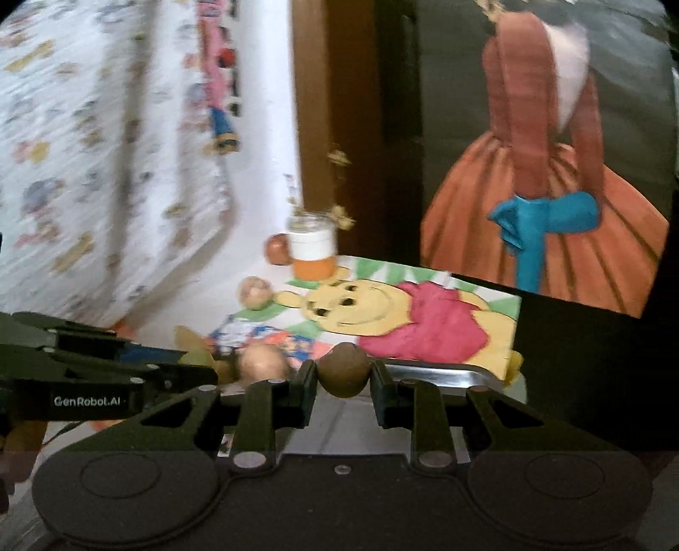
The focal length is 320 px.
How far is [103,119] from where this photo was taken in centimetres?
27.9

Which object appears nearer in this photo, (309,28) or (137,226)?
(137,226)

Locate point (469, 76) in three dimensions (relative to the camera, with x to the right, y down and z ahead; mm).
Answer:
(263, -452, 511)

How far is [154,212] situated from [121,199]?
0.194 feet

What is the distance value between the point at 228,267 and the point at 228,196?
13.7cm

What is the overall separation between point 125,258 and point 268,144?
0.363 meters

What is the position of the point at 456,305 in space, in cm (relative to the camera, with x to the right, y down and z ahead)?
(16.8, 1.8, 45.0)

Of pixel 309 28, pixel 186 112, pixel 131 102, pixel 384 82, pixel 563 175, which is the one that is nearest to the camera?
pixel 131 102

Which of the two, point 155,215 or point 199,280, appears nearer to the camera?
point 155,215

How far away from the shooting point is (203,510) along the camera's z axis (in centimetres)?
3.9

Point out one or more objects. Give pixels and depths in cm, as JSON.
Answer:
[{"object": "small brown-green fruit", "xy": [343, 369], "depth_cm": 12.9}, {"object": "patterned cloth", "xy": [106, 148], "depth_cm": 30.1}]

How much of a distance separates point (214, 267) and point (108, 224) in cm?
23.3

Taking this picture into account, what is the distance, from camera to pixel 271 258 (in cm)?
60.6

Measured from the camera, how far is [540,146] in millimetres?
503

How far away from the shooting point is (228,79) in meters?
0.452

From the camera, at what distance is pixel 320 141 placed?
1.751ft

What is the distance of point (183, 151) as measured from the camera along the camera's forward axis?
1.345ft

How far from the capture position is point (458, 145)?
1.965 ft
